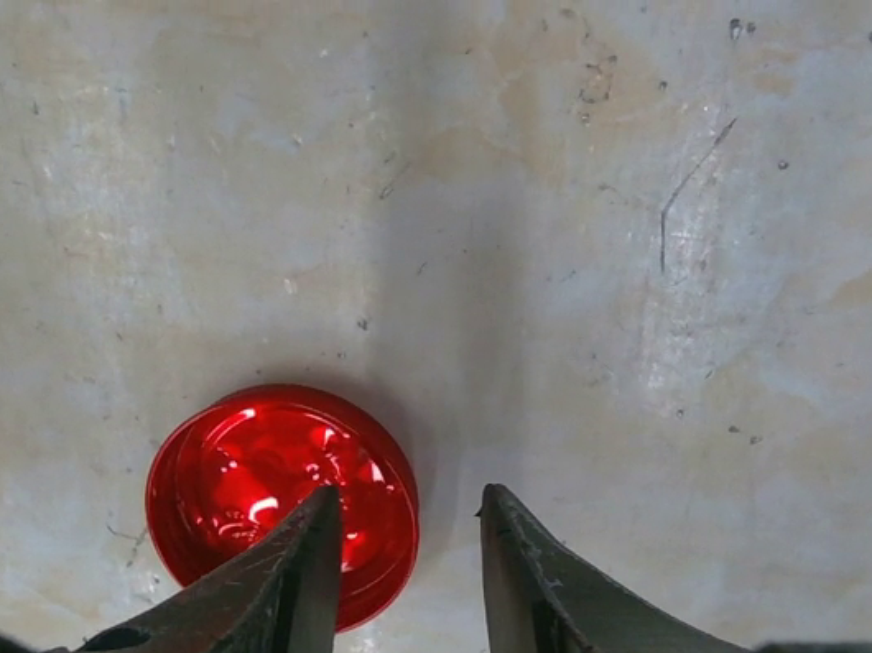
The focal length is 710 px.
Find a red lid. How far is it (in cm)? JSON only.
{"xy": [283, 439], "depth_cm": 16.4}
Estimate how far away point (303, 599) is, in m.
0.091
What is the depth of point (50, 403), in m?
0.174
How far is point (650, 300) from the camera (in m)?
0.150
